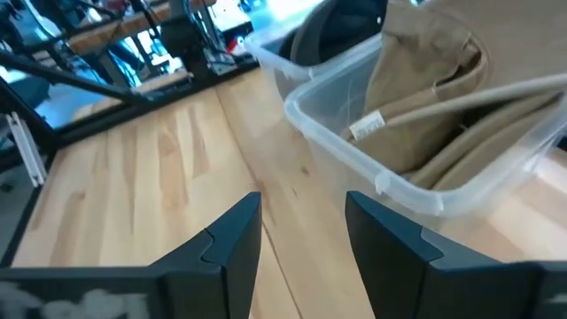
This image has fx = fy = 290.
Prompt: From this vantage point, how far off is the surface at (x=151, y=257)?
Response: About 37.3 centimetres.

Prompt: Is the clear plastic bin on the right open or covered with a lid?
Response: Open, with no lid on

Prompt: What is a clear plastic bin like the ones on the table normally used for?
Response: It is normally used for storing and sorting things.

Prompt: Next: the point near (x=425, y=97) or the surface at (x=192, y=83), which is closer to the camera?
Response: The point near (x=425, y=97).

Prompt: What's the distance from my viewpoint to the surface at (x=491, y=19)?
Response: About 25.3 centimetres.

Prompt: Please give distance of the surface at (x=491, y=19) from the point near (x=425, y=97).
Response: About 10.1 centimetres.

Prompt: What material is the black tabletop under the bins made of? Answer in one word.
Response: Wood-coloured

